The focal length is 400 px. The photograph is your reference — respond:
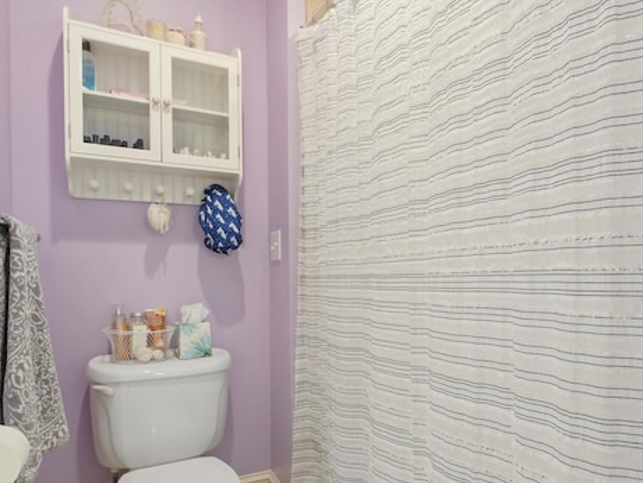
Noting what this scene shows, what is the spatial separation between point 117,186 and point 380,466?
55.7 inches

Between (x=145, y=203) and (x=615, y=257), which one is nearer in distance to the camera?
(x=615, y=257)

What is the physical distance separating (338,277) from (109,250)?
3.10 feet

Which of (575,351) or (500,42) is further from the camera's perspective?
(500,42)

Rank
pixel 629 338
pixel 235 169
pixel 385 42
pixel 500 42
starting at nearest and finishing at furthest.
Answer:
pixel 629 338 < pixel 500 42 < pixel 385 42 < pixel 235 169

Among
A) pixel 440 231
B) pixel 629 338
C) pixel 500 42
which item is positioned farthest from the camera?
pixel 440 231

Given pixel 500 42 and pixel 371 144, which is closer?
pixel 500 42

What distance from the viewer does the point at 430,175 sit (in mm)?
944

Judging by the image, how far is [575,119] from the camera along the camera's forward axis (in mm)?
602

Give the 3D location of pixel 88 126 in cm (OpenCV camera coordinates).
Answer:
(-83, -41, 163)

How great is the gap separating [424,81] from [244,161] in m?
1.08

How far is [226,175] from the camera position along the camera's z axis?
69.4 inches

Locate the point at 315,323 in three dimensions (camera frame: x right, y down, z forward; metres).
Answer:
(-0.01, 0.30, 1.48)

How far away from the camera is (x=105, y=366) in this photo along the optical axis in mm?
1458

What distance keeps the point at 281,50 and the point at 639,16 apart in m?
1.45

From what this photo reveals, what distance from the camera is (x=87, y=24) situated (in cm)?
155

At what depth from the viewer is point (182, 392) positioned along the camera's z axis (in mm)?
1457

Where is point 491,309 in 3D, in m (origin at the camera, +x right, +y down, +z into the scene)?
(0.34, 0.13, 0.75)

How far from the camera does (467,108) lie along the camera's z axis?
0.84 m

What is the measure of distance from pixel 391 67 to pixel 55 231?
1.34 meters

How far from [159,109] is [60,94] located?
0.38 m

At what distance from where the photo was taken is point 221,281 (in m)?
1.81

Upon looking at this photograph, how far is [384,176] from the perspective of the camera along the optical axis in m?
1.12
